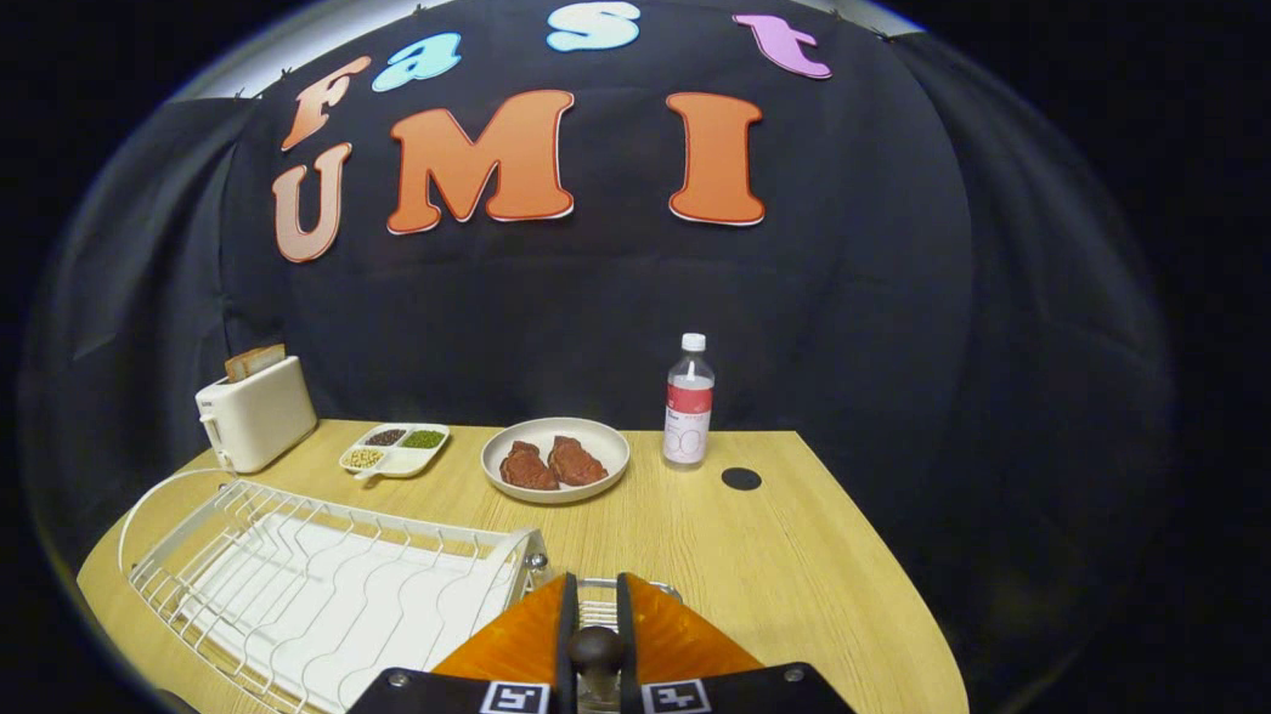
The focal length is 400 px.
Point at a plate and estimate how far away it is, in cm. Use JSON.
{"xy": [536, 432], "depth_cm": 57.8}
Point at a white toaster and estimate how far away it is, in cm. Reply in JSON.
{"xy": [255, 411], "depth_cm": 44.4}
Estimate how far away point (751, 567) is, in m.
0.319
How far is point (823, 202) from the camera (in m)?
0.463
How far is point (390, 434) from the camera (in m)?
0.573
